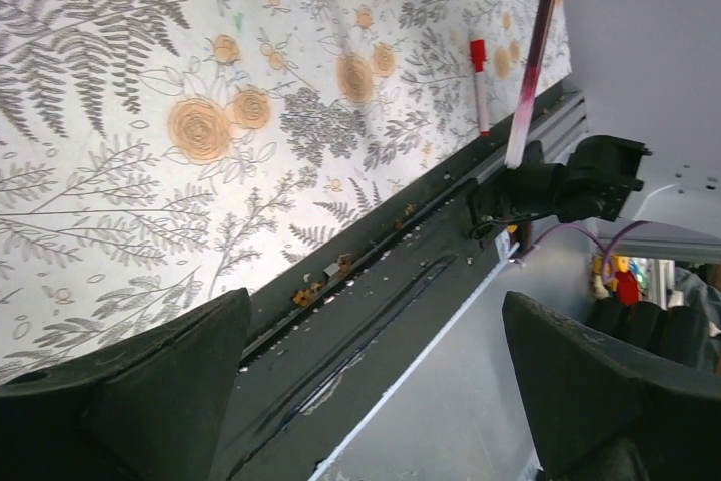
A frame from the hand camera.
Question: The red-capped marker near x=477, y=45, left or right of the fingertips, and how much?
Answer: right: 10.9 centimetres

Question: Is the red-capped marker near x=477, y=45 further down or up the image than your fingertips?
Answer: up

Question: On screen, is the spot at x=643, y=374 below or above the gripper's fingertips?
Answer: below

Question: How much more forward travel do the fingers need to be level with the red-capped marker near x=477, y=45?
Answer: 39.5 centimetres

